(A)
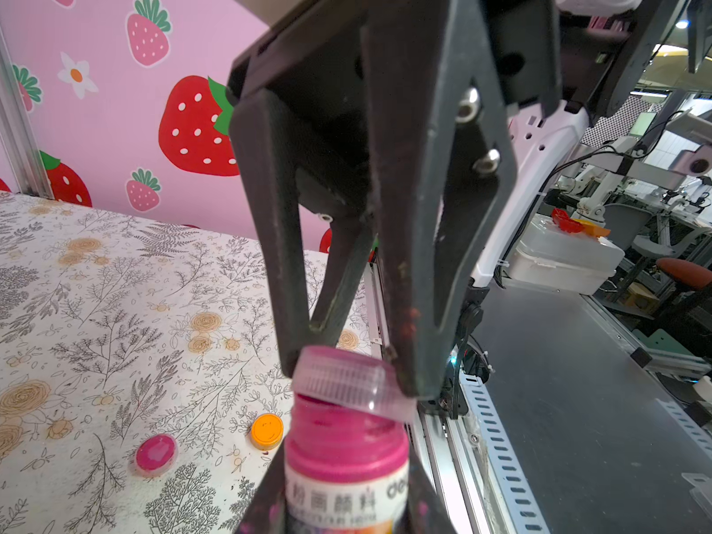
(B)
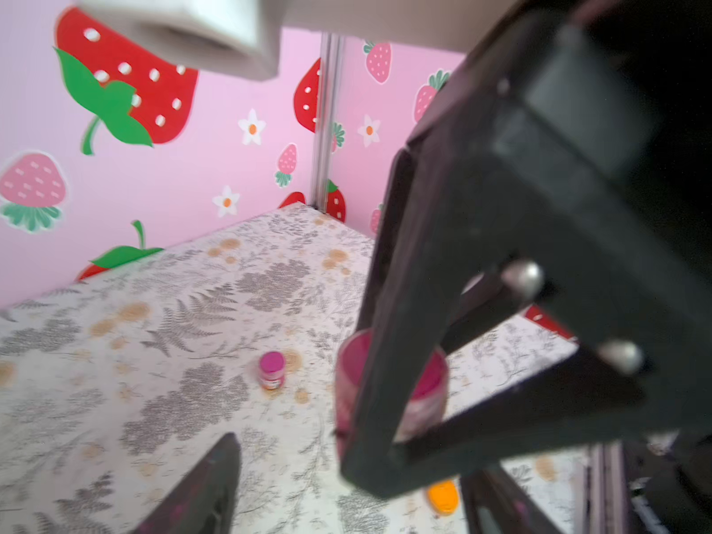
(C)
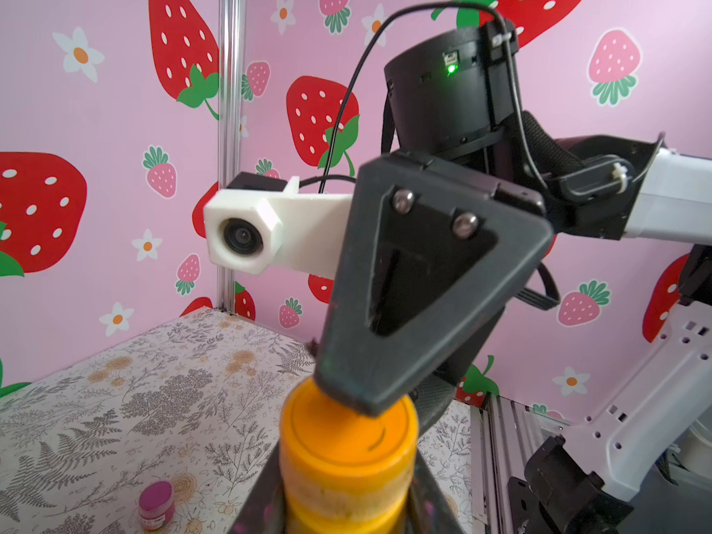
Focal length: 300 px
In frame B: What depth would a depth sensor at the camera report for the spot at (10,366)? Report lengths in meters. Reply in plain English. It's about 0.346 meters away.
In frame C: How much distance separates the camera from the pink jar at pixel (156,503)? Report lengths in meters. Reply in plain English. It's roughly 0.321 meters from the lens.
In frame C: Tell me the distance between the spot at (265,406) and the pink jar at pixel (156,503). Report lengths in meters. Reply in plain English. Looks like 0.202 meters.
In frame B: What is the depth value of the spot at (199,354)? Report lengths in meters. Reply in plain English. Somewhere near 0.396 meters.
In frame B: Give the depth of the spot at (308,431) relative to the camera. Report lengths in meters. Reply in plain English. I'd say 0.338 meters.
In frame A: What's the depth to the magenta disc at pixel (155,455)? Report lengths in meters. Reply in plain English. It's about 0.265 meters away.
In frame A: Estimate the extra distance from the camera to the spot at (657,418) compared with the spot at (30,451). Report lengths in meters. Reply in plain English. Something like 0.200 meters.
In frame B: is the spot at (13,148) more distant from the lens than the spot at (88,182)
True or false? False.
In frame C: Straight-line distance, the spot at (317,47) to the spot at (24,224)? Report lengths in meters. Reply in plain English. The distance is about 0.561 meters.
